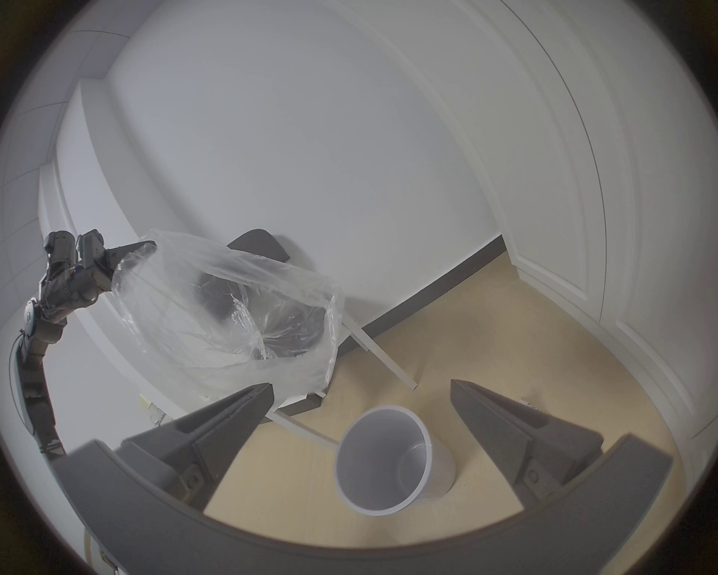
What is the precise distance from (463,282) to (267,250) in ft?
2.93

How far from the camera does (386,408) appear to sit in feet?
1.25

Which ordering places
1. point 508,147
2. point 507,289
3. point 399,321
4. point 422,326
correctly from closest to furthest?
point 508,147
point 507,289
point 422,326
point 399,321

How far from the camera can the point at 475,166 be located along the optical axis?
17.85 inches

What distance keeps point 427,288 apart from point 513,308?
1.286 ft

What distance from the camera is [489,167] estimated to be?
0.40 metres

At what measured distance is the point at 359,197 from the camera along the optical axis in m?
0.72

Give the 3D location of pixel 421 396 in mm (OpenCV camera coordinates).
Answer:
(213, 367, 595)

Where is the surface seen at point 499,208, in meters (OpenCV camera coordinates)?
(0.429, -0.247, 0.489)

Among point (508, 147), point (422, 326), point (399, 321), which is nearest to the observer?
point (508, 147)

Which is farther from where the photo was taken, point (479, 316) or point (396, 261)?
point (396, 261)

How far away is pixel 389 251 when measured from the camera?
0.82m

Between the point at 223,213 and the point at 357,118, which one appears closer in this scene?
the point at 357,118

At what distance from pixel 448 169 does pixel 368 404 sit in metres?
0.99

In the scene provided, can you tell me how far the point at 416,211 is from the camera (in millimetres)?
738

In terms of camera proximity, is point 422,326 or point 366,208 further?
point 422,326

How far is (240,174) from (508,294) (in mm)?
1185

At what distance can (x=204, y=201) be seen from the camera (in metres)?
0.69

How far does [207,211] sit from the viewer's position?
2.350ft

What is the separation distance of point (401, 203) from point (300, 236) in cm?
43.8

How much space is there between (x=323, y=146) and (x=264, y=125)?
265mm

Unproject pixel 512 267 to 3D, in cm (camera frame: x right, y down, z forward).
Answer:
(66.8, -9.5, 70.9)

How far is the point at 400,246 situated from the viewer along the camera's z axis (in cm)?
80.7
